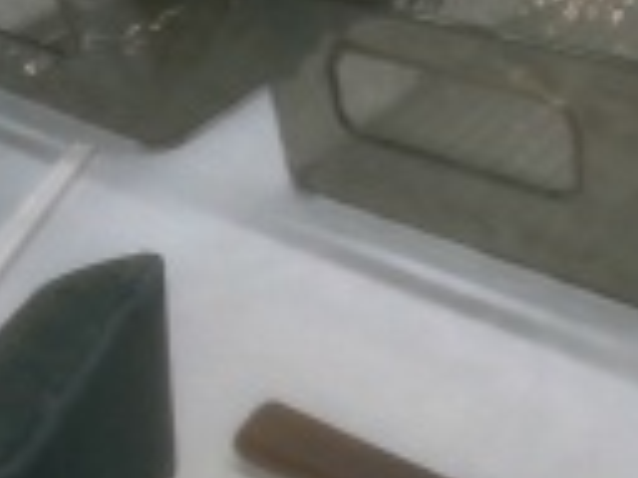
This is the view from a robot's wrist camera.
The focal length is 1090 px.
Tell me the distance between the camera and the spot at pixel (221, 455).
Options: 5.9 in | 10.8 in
10.8 in
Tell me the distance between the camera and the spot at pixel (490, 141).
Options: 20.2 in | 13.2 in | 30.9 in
13.2 in
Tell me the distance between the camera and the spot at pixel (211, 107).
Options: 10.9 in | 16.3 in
16.3 in
